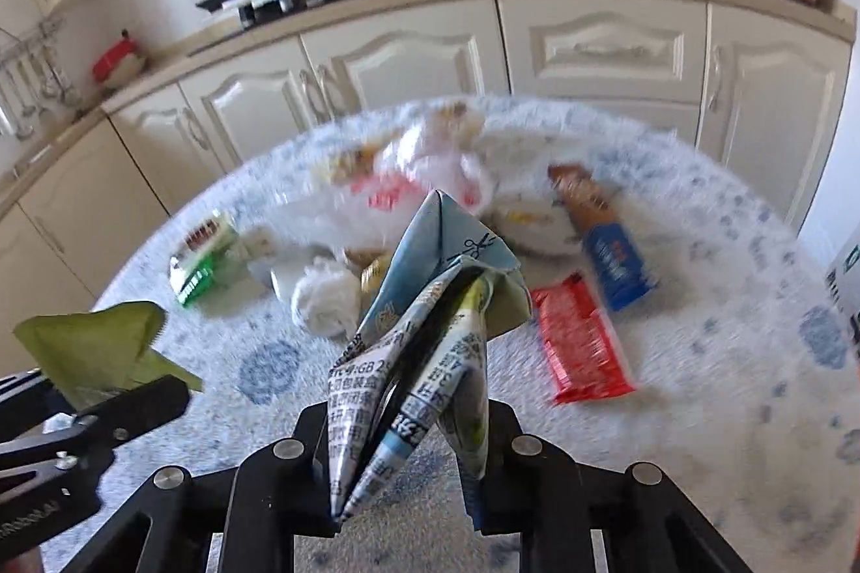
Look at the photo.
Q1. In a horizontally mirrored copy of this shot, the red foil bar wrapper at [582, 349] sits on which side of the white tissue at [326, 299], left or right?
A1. left

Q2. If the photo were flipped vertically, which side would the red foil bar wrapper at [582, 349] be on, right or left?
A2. right

